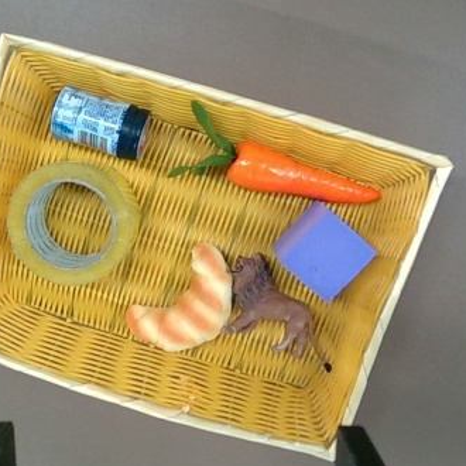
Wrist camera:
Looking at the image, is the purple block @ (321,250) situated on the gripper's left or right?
right
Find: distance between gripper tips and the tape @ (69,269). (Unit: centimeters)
Approximately 35.4 cm.
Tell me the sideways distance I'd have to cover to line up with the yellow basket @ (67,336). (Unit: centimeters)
It comes to 13.4 cm to the left.
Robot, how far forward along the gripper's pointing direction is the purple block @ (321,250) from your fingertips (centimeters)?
Close to 30.9 cm.
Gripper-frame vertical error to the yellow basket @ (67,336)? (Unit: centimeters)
Move 8.0 cm down.
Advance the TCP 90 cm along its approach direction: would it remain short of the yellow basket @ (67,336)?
no
